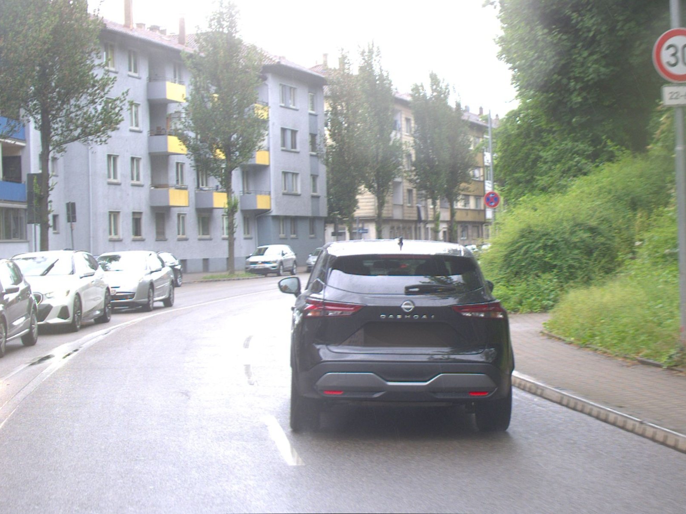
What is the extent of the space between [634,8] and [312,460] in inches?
1261

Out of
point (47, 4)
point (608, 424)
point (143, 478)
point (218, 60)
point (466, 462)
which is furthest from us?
point (218, 60)

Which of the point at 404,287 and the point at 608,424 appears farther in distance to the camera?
the point at 608,424

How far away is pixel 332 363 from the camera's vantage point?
11101 millimetres

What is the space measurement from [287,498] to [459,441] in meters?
3.00

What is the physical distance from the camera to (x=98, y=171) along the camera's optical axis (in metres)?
69.2

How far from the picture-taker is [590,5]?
1643 inches

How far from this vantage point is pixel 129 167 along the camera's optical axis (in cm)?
7152

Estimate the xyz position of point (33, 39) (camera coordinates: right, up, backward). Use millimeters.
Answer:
(-8391, 5859, -39721)

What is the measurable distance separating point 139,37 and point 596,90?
35.5 m

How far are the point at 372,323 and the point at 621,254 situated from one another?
2136cm

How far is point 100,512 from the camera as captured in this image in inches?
340

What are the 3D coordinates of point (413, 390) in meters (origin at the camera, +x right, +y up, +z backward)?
(0.53, -0.99, -10.97)

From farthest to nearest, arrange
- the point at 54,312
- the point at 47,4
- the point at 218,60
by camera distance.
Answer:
the point at 218,60
the point at 47,4
the point at 54,312

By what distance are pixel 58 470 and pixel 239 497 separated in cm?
177

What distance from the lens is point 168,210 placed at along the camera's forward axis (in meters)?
75.2

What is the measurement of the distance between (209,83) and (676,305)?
53672 millimetres

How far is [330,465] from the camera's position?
10.8 metres

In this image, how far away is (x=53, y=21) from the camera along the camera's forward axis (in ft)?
136

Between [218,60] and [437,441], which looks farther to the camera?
[218,60]

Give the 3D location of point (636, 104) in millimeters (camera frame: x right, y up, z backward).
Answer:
(8522, 4412, -42733)

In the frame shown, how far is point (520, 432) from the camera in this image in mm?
11339

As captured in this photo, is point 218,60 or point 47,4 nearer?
point 47,4
